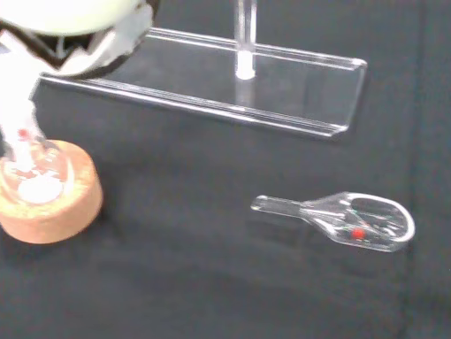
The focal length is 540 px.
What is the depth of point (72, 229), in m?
0.389
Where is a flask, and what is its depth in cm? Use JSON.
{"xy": [39, 181], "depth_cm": 37.8}
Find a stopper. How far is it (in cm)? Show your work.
Position in the image: (355, 222)
Edge pixels: (253, 200), (415, 230)
Span in pixels = √((415 - 253)² + (230 - 200)²) = 165 px
True span ≈ 11.2 cm
Distance from the camera = focal length × true span / span in pixels = 540 × 11.2 / 165 = 36.7 cm
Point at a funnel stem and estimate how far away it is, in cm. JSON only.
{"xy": [17, 133], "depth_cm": 34.9}
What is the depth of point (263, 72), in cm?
49.6
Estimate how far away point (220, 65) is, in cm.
50.8
